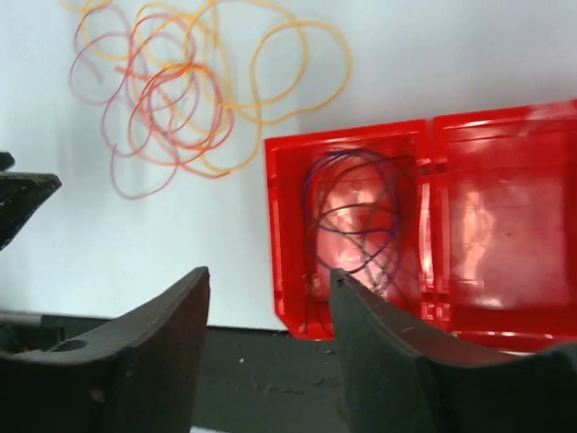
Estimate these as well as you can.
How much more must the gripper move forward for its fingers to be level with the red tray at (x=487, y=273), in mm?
94 millimetres.
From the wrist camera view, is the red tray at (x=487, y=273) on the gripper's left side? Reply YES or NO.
NO.
